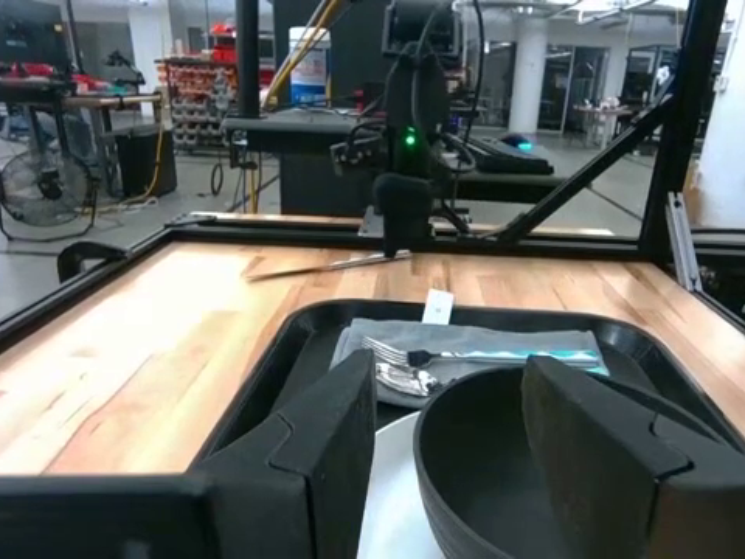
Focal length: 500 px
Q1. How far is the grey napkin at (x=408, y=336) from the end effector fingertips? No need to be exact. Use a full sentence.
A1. The grey napkin sits 375 millimetres from the gripper's fingertips.

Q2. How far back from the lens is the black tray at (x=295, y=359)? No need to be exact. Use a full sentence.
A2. The camera is separated from the black tray by 478 millimetres.

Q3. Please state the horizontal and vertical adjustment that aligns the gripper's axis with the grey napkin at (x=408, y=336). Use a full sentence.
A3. The alignment correction needed for the grey napkin at (x=408, y=336) in the gripper frame is 8 millimetres left and 156 millimetres down.

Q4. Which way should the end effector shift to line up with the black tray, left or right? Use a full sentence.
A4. For alignment with the black tray, the direction of travel is left.

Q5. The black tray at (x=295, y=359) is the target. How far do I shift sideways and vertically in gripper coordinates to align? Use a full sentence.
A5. The sideways and vertical offset from the gripper's axis to the black tray at (x=295, y=359) is 115 millimetres left and 174 millimetres down.

